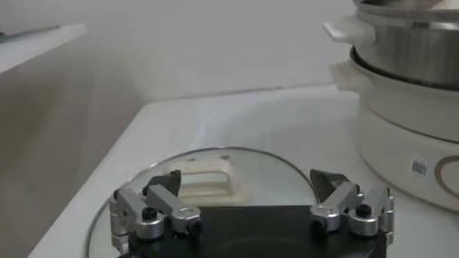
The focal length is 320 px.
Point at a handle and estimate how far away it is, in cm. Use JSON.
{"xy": [349, 30], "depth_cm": 36.5}
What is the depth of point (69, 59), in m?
0.77
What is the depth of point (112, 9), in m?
0.71
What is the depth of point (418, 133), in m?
0.34
